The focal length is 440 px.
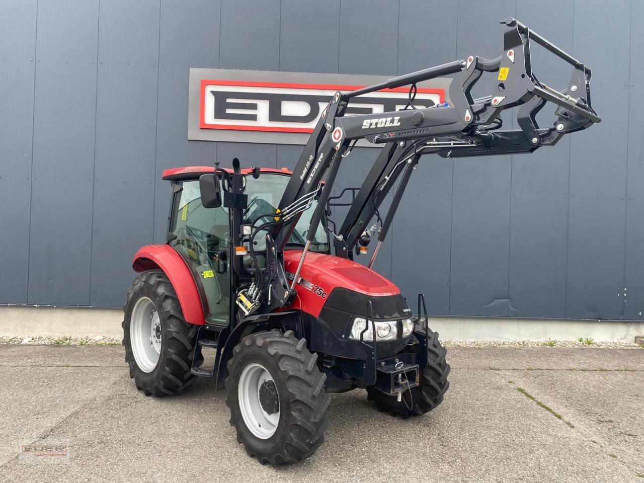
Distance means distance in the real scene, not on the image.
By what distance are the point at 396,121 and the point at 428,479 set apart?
8.42 feet

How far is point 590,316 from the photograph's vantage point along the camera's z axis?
280 inches

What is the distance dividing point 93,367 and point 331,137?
167 inches

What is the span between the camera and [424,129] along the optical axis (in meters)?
3.10

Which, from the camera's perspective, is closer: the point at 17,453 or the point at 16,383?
the point at 17,453

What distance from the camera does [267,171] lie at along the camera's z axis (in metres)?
4.37

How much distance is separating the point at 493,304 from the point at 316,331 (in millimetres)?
4475

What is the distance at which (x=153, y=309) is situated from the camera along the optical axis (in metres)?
4.87

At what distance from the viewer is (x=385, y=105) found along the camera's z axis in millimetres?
6996

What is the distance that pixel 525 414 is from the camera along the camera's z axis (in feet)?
14.3

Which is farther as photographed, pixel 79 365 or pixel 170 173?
pixel 79 365

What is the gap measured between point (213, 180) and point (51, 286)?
15.6 feet

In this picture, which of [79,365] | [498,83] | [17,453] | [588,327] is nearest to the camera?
[498,83]

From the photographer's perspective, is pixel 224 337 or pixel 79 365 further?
pixel 79 365

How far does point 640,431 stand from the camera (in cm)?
412

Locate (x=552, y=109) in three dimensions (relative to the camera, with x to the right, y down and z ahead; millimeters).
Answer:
(3739, -2133, 7207)

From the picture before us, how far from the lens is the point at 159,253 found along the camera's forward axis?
15.2 feet

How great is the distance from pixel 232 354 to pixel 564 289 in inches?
226

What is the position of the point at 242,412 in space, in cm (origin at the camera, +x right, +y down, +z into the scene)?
(-62, 134, 348)

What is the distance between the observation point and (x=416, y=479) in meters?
3.14

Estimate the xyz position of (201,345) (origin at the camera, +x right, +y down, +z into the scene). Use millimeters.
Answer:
(-1180, 1023, 4355)

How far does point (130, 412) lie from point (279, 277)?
6.48ft

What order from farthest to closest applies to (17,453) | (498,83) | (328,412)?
(328,412) > (17,453) > (498,83)
